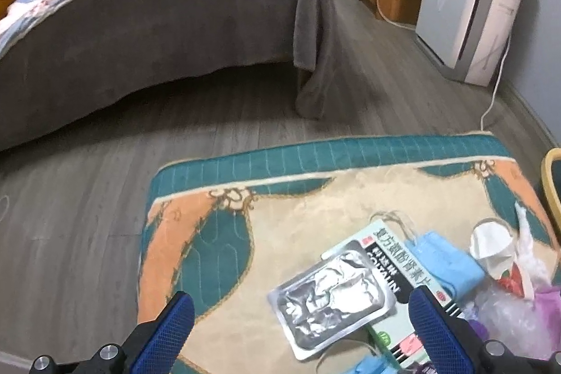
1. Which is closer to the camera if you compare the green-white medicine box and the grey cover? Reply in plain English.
The green-white medicine box, it seems.
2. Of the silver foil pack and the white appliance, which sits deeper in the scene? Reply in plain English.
The white appliance, by depth.
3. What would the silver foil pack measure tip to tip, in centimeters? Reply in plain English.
About 9.7 centimetres, I think.
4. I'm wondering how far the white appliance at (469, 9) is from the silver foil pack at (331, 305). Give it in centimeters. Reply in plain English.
Around 103.2 centimetres, point to point.
